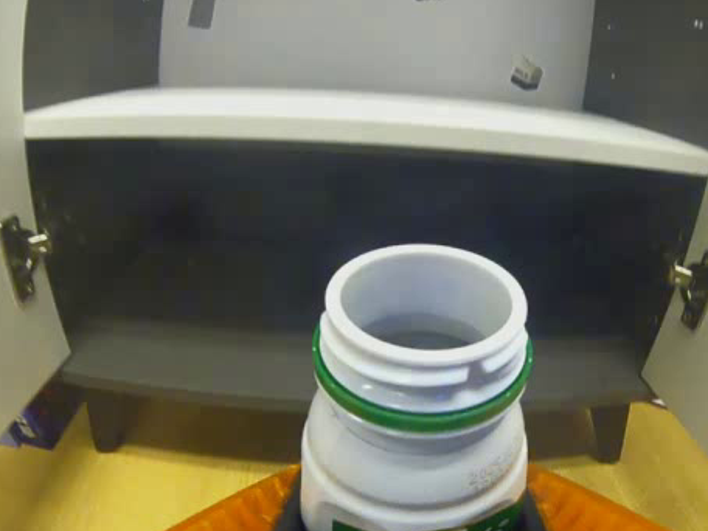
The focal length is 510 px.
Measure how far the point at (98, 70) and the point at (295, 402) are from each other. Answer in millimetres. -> 347 millimetres
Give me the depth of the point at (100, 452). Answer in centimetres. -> 39.4 centimetres
